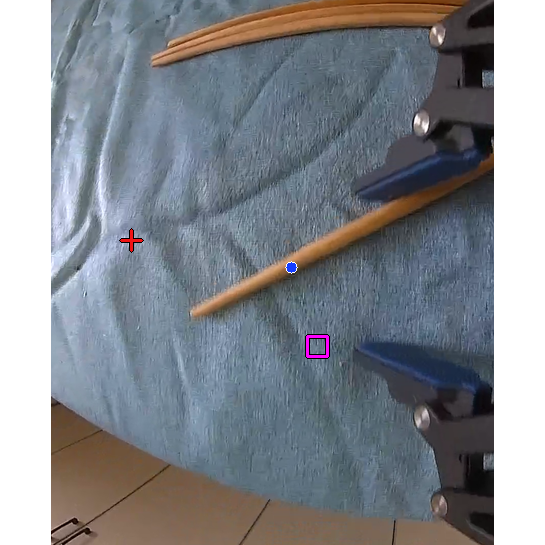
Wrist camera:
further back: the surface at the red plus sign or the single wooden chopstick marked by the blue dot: the surface at the red plus sign
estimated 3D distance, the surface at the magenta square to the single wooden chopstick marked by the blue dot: 3.5 centimetres
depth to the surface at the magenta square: 13.0 centimetres
